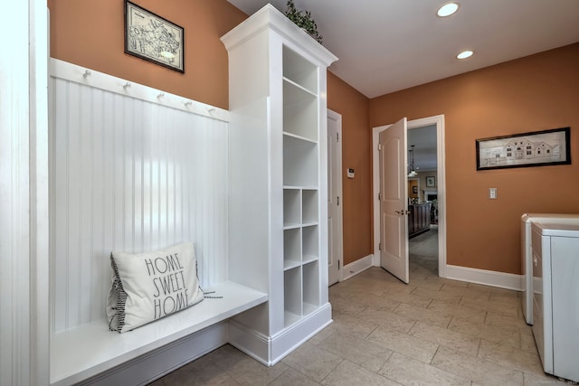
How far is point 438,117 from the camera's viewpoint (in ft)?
10.8

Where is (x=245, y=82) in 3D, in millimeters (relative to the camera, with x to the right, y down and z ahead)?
(-315, -792, 1824)

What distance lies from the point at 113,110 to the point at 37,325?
3.41 ft

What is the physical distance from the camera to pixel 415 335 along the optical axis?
192 cm

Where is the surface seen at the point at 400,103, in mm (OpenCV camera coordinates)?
(1577, -1274, 3617)

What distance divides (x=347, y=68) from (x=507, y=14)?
1.43 metres

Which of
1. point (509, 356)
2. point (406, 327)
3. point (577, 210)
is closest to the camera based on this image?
point (509, 356)

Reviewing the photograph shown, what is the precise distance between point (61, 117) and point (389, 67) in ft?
10.1

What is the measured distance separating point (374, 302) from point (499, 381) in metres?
1.14

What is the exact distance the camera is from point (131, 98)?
142cm

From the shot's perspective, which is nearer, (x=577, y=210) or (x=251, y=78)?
(x=251, y=78)

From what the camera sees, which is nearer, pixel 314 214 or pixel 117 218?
pixel 117 218

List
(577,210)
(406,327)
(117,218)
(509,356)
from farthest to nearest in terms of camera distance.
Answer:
(577,210)
(406,327)
(509,356)
(117,218)

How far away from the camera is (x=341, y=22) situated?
2.20 m

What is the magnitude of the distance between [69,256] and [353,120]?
327 centimetres

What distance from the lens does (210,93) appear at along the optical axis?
182 centimetres

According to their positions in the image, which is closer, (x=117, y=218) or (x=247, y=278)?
(x=117, y=218)

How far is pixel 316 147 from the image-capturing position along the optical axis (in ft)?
6.87

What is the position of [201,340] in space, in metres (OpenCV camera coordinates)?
(-0.59, 0.99, 1.71)

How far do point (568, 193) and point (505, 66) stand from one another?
152 centimetres

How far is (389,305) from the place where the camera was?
2.46 metres

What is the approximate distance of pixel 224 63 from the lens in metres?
1.93

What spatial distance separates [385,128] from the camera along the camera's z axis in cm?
370
